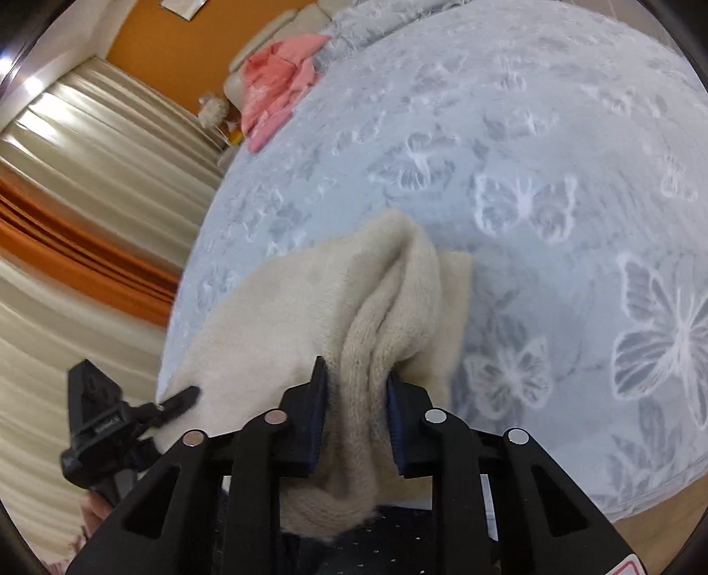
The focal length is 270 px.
The actual distance between the spot at pixel (431,215) and the spot at pixel (391,115) is close to 28.4 centimetres.
The real-world distance between the spot at pixel (444,464) and the spot at pixel (457,431) is approximately 1.3 centimetres.
The spot at pixel (457,431) lies at roughly 6.8 centimetres from the camera.
The distance separating the spot at pixel (197,98) and the spot at pixel (347,406) is roughly 256.1 centimetres.
Between the spot at pixel (444,464) and the spot at pixel (463,201), the nearer to the camera turns out to be the spot at pixel (444,464).
The distance between the camera and the spot at pixel (347,406) comes out to 10.3 centimetres.
In this image, the spot at pixel (391,115) is behind the spot at pixel (431,215) by roughly 14.4 centimetres.
